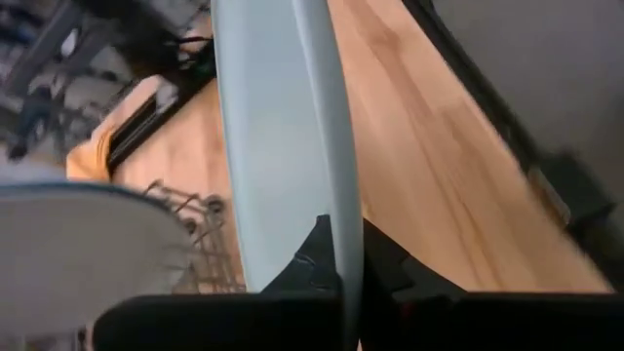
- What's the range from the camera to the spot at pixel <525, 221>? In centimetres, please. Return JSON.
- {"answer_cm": 25.2}
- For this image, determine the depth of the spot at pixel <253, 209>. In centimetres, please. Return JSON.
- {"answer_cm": 19.6}
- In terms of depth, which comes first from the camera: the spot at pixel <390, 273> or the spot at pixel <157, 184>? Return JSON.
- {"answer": "spot at pixel <390, 273>"}
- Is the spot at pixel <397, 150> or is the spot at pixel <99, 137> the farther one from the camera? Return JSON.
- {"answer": "spot at pixel <99, 137>"}
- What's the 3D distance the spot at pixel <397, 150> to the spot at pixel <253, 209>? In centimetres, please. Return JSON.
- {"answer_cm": 19.2}
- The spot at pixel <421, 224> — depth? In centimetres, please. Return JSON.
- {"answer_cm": 29.6}
